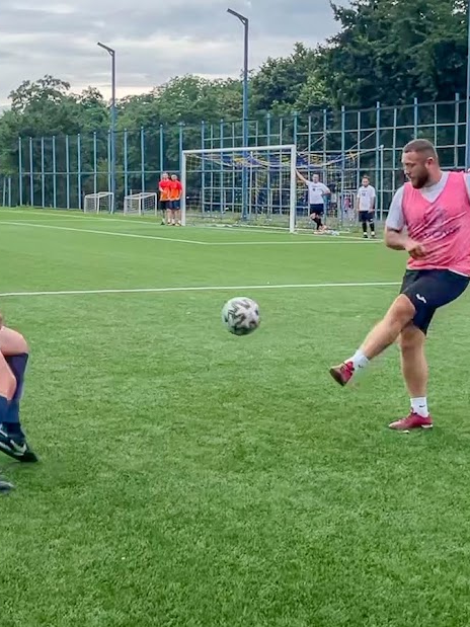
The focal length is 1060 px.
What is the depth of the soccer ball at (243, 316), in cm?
806.2
